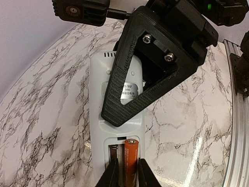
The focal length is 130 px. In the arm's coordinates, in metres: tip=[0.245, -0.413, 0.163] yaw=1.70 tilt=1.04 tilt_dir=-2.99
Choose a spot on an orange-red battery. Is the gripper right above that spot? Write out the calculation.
Orange-red battery: pixel (131, 159)
Where the gripper would land: (128, 164)
Error right in the image ~ 0.003 m
Error up in the image ~ 0.003 m
Image right, in the arm's axes = (cos(yaw), sin(yaw)) = (cos(1.70), sin(1.70)) = (-0.129, 0.992)
Image up, in the arm's axes = (-sin(yaw), cos(yaw)) = (-0.992, -0.129)
Move = error right * image right + error up * image up = 0.003 * (-0.129, 0.992) + 0.003 * (-0.992, -0.129) = (-0.003, 0.003) m
Goal = tip + move = (0.245, -0.413) + (-0.003, 0.003) = (0.242, -0.410) m
Distance to move = sqrt((-0.003)**2 + 0.003**2) = 0.004 m
Lined up (within 0.02 m)? 0.004 < 0.02, so yes
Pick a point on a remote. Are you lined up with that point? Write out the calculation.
Remote: pixel (97, 117)
Where the gripper would land: (128, 164)
Error right in the image ~ -0.019 m
Error up in the image ~ 0.031 m
Image right, in the arm's axes = (cos(yaw), sin(yaw)) = (cos(1.70), sin(1.70)) = (-0.129, 0.992)
Image up, in the arm's axes = (-sin(yaw), cos(yaw)) = (-0.992, -0.129)
Move = error right * image right + error up * image up = -0.019 * (-0.129, 0.992) + 0.031 * (-0.992, -0.129) = (-0.028, -0.023) m
Goal = tip + move = (0.245, -0.413) + (-0.028, -0.023) = (0.217, -0.436) m
Distance to move = sqrt((-0.028)**2 + (-0.023)**2) = 0.036 m
Lined up (within 0.02 m)? 0.036 >= 0.02, so no
